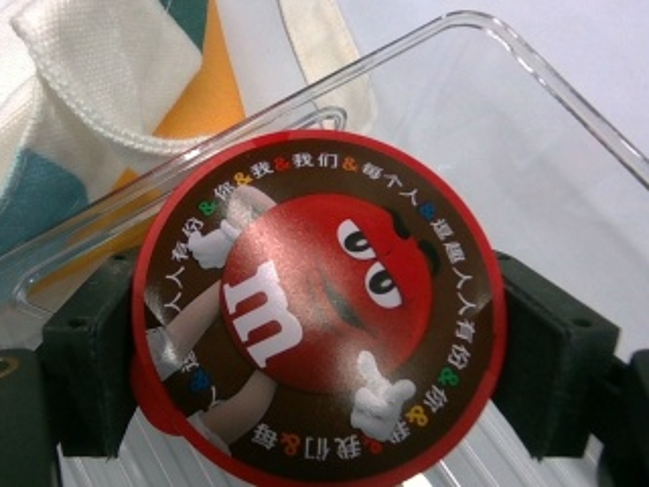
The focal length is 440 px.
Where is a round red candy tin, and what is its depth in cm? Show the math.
Pixel: (319, 307)
Edges: (134, 307), (503, 307)
Apparent size = 503 - 134 = 369 px
Real size ≈ 6.6 cm
Distance from the camera = focal length · real size / apparent size = 440 · 6.6 / 369 = 7.9 cm
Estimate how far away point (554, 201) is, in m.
0.167
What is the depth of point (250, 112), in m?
0.178
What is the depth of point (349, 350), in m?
0.076
